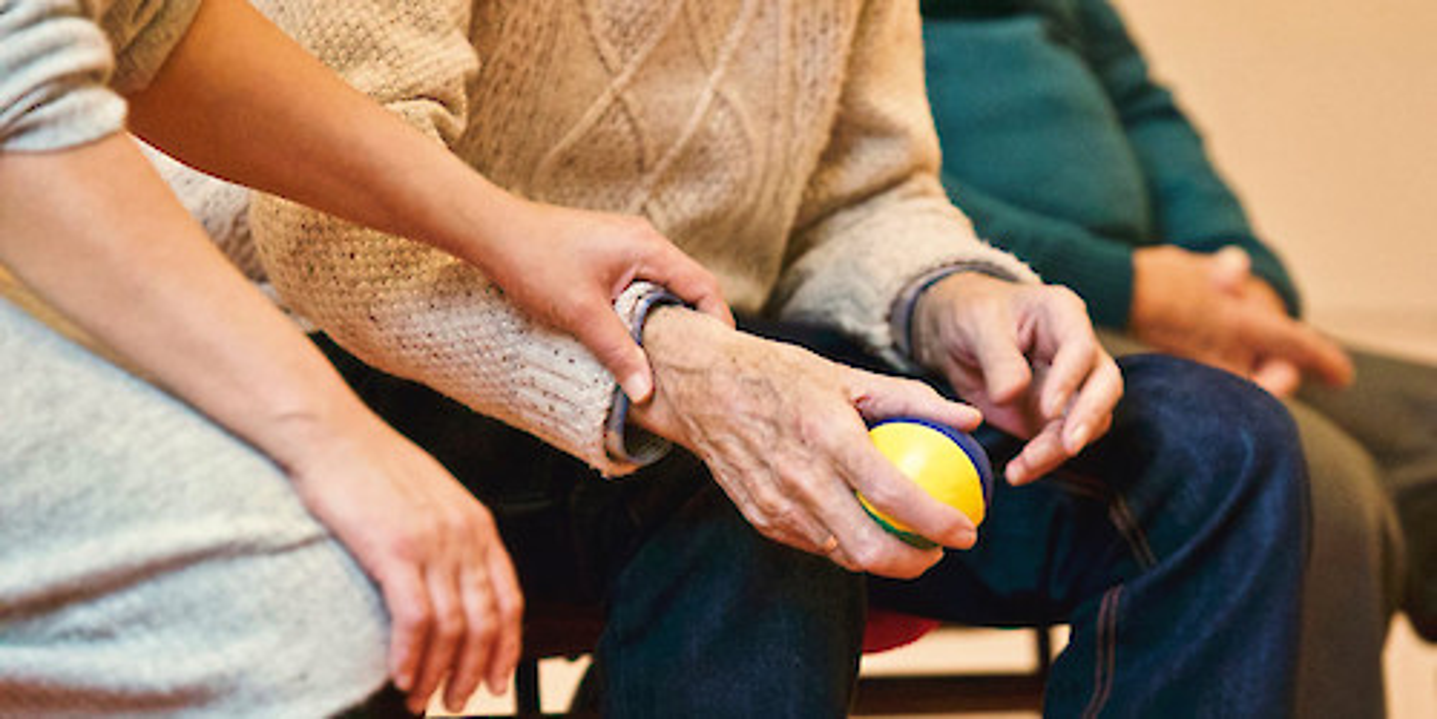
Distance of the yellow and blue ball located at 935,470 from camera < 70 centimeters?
No.
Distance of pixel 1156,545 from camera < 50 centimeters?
No.
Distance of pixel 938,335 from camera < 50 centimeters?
No.
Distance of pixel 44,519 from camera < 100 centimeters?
Yes.
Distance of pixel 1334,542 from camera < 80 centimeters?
No.
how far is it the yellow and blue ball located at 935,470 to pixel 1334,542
My estimate is 37.3 centimeters.
